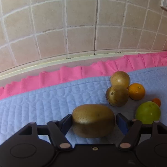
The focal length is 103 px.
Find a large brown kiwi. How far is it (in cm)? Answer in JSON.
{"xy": [93, 120], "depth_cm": 12.8}
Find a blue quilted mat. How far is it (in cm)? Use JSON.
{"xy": [39, 99], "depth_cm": 18.8}
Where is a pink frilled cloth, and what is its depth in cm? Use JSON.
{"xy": [80, 72], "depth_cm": 23.3}
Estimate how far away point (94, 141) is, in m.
0.152
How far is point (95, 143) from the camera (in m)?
0.151
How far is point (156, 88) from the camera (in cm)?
24.0
